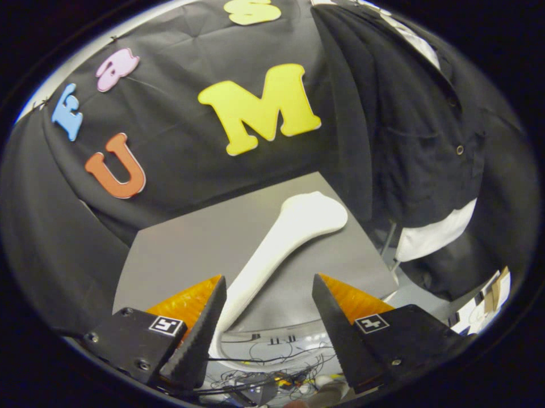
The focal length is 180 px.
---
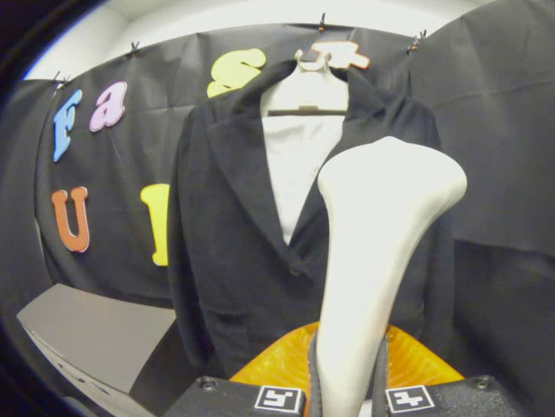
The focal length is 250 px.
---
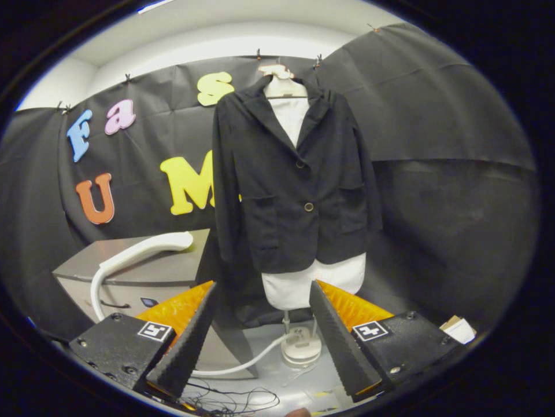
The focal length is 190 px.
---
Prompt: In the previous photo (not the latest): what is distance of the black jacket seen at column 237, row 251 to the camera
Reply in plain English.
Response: Around 326 millimetres.

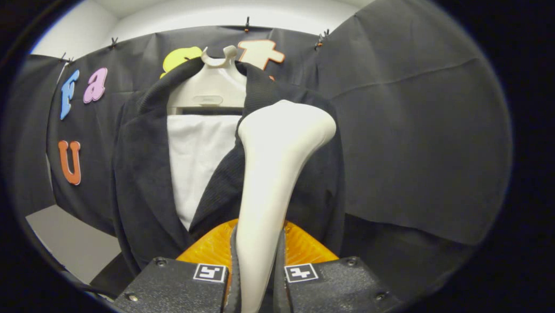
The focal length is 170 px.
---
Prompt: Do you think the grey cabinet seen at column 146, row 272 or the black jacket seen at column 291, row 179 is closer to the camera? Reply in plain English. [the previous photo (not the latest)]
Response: Closer: the grey cabinet

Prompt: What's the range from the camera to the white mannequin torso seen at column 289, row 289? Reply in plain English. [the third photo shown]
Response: Roughly 502 millimetres.

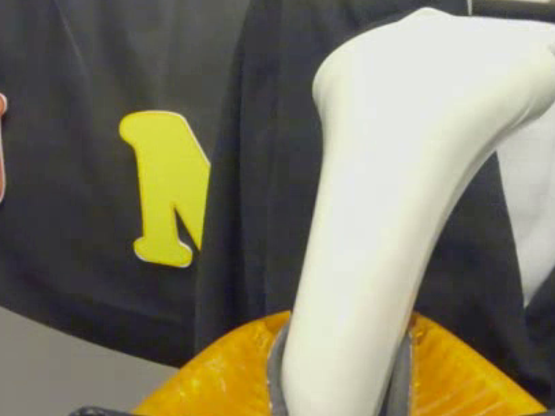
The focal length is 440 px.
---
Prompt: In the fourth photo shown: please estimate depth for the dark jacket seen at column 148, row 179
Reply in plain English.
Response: I'd estimate 186 millimetres.

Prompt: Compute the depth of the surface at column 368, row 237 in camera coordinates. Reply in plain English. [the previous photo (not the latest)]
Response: Depth: 357 millimetres.

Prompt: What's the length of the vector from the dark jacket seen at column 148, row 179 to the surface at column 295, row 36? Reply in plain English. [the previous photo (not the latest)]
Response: Close to 932 millimetres.

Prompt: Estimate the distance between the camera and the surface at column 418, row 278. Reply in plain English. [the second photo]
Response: I'd estimate 288 millimetres.

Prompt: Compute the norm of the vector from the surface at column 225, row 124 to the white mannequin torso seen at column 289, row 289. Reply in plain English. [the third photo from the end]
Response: My estimate is 580 millimetres.

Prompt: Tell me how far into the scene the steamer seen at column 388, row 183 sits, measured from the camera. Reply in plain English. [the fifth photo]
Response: Its depth is about 116 millimetres.

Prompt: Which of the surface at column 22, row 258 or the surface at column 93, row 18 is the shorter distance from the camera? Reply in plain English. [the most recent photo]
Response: The surface at column 93, row 18 is closer.

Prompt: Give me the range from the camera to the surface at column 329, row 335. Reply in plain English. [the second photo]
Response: Estimated at 102 millimetres.

